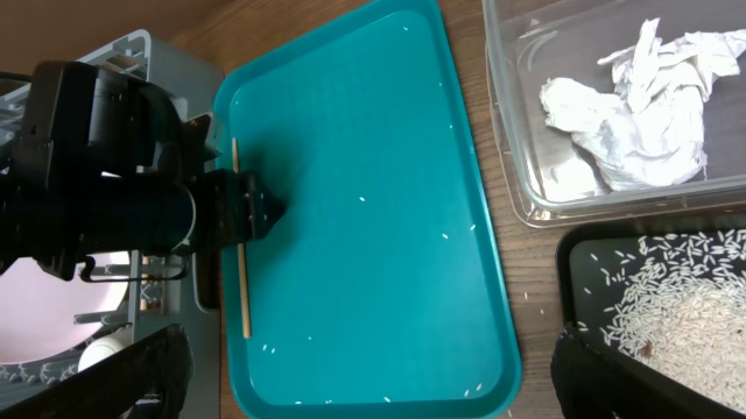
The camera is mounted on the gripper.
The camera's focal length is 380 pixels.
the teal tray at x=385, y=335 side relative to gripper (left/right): right
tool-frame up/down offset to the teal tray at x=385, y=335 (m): down 0.186
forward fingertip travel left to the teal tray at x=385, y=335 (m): 0.202
